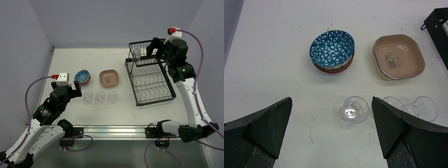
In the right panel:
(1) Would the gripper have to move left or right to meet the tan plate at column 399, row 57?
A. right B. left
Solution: A. right
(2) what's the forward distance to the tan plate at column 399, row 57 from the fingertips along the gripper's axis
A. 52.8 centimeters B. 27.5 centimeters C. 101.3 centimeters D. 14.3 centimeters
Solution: B. 27.5 centimeters
